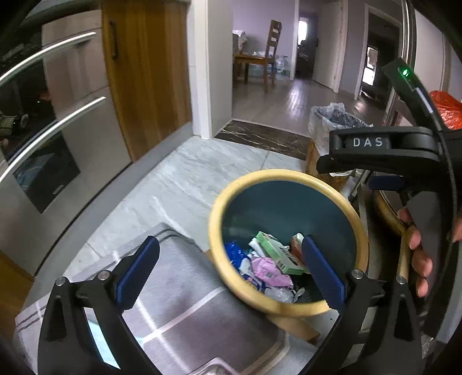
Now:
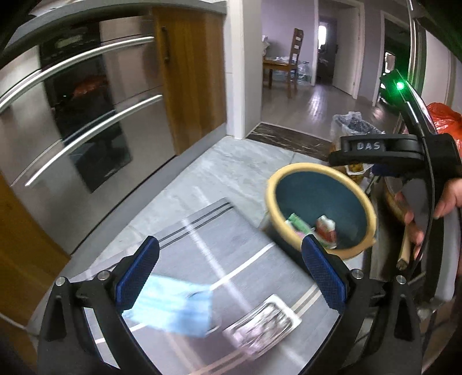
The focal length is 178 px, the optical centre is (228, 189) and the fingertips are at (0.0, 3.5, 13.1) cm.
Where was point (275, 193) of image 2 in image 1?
[223, 215]
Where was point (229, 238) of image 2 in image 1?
[164, 281]
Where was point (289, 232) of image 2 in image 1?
[232, 279]
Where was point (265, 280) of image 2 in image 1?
[207, 337]
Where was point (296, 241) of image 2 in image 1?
[242, 292]
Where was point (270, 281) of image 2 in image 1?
[214, 339]
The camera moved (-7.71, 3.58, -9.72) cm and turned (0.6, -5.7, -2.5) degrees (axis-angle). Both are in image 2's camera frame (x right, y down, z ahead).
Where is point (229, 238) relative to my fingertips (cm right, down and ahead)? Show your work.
In image 1: (164, 281)
Lens distortion: too large to triangulate
Estimated depth ≈ 31.9 cm
Right of the camera ≈ 0.2 cm
Down from the camera ≈ 9.1 cm
From the fingertips = (right, down, depth) − fingertips = (0.2, 9.1, 31.9) − (0.0, 3.5, 13.1) = (0.2, 5.6, 18.8) cm
Between the fingers? no
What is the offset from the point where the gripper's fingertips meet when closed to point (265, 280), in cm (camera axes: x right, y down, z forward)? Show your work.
In image 1: (207, 337)
Lens distortion: too large to triangulate
Estimated depth ≈ 25.9 cm
Right of the camera ≈ 5.9 cm
Down from the camera ≈ 14.8 cm
From the fingertips = (right, down, depth) − fingertips = (5.9, 14.8, 25.9) − (0.0, 3.5, 13.1) = (5.9, 11.3, 12.8) cm
Between the fingers? no
